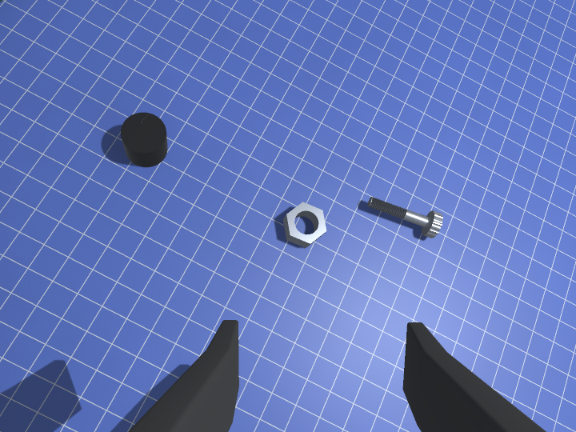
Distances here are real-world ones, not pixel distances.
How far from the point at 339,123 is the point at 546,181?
0.130 meters

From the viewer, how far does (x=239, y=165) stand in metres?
0.274

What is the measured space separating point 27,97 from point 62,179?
48mm

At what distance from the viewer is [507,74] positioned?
32.6 centimetres

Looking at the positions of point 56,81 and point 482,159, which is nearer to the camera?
point 56,81

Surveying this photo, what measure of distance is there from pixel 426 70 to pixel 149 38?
16.4 centimetres

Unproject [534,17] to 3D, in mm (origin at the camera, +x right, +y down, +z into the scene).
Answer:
(164, -132, 343)

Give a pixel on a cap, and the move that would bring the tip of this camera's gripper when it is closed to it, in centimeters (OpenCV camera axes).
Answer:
(144,139), offset (-7.9, -7.7, 10.0)

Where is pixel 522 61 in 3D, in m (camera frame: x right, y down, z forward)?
(0.151, -0.099, 0.331)

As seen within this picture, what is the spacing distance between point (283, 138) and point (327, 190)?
0.038m

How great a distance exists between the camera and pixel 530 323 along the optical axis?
0.280 metres

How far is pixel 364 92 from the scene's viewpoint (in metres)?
0.302

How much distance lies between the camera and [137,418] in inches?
9.10

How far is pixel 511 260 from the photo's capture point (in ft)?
0.948

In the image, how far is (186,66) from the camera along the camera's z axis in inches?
11.20

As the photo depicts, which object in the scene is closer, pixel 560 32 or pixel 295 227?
pixel 295 227

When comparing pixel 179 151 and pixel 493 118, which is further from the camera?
pixel 493 118

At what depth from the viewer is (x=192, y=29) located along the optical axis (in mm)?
292

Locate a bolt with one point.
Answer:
[425, 222]

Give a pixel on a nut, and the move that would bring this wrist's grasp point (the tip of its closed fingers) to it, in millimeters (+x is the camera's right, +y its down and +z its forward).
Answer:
[313, 216], offset (3, -40, 118)
